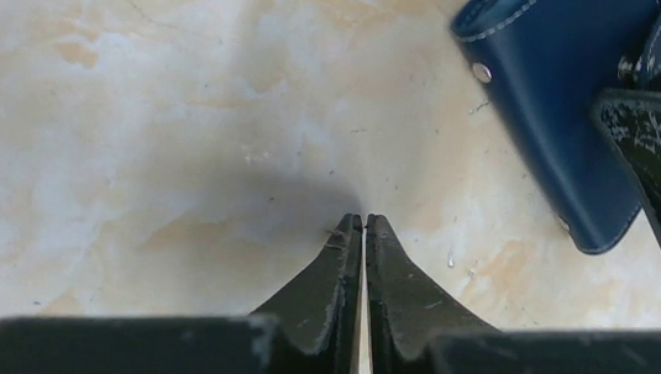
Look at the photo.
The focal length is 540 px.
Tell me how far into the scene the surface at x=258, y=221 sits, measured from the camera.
0.140m
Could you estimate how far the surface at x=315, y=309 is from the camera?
0.085m
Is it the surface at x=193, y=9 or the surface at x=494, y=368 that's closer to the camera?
The surface at x=494, y=368
